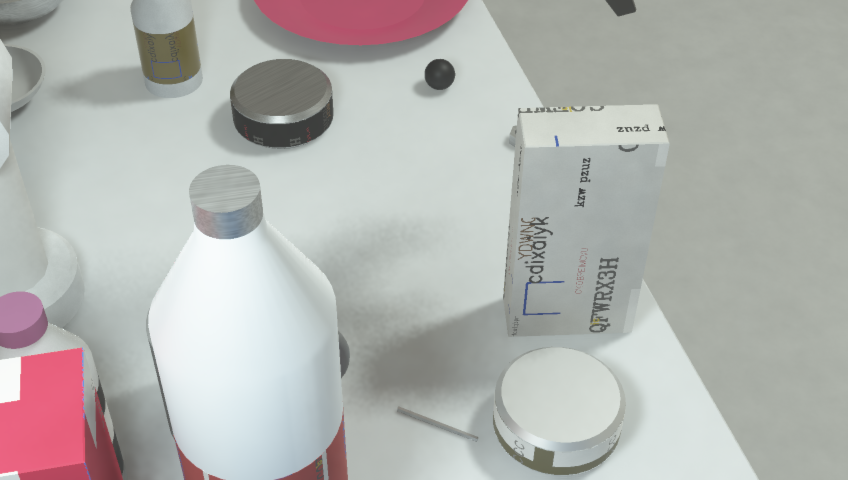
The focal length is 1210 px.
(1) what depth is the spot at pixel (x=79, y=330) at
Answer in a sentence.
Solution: Along the camera's viewing axis, the spot at pixel (x=79, y=330) is 86.2 cm out.
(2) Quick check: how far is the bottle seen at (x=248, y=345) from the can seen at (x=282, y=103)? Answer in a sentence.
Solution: Measured in 3D, the distance from the bottle seen at (x=248, y=345) to the can seen at (x=282, y=103) is 48.5 cm.
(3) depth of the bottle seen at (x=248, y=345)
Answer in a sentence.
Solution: The camera depth at the bottle seen at (x=248, y=345) is 53.2 cm.
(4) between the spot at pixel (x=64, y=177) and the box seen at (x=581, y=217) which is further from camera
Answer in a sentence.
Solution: In this photo, of the spot at pixel (x=64, y=177) and the box seen at (x=581, y=217), the more distant one is the spot at pixel (x=64, y=177).
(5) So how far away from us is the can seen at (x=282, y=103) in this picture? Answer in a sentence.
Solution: The range from the camera to the can seen at (x=282, y=103) is 98.9 cm.
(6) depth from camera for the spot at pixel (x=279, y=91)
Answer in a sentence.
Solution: From the viewpoint of this photo, the spot at pixel (x=279, y=91) is 100.0 cm away.
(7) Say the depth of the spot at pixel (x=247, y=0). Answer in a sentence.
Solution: The spot at pixel (x=247, y=0) appears at a camera distance of 115.4 cm.
